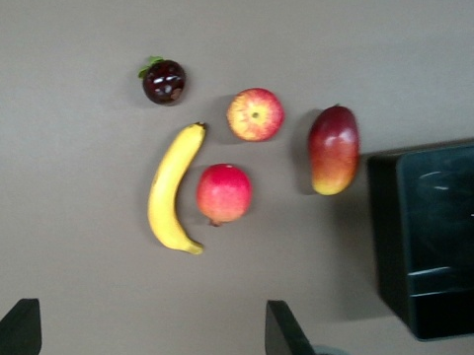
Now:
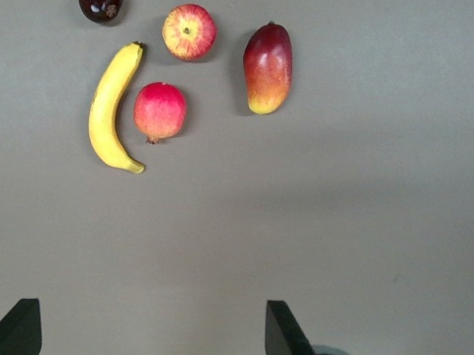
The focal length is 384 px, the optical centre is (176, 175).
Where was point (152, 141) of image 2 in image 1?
[215, 224]
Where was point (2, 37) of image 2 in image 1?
[59, 117]
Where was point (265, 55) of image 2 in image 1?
[332, 138]
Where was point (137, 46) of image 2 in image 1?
[200, 127]
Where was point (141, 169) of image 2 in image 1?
[200, 250]
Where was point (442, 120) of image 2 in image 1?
out of view
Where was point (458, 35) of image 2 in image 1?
out of view
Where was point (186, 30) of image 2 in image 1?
[254, 114]
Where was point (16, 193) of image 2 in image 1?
[67, 274]
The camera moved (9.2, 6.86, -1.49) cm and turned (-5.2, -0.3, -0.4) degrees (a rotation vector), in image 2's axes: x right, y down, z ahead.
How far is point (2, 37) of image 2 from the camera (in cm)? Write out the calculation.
In image 1: (59, 117)
Lens distortion: small
Without the rotation = (59, 117) rotated by (5.2, 0.3, 0.4) degrees = (60, 80)
Parallax in x = 60 - 2 = 58 px
Pixels from centre = 60 - 176 = -116 px
Depth = (focal length · move right - pixels from centre · move ahead) / parallax = (384 · 9.2 - (-116) · (-1.49)) / 58 = (3532.8 - 172.84) / 58 = 3359.96 / 58 = 57.9 cm
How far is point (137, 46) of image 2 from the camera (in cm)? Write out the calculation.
In image 1: (200, 127)
Lens distortion: small
Without the rotation = (200, 127) rotated by (5.2, 0.3, 0.4) degrees = (203, 91)
Parallax in x = 203 - 137 = 66 px
Pixels from centre = 203 - 176 = 27 px
Depth = (focal length · move right - pixels from centre · move ahead) / parallax = (384 · 9.2 - 27 · (-1.49)) / 66 = (3532.8 - (-40.23)) / 66 = 3573.03 / 66 = 54.1 cm
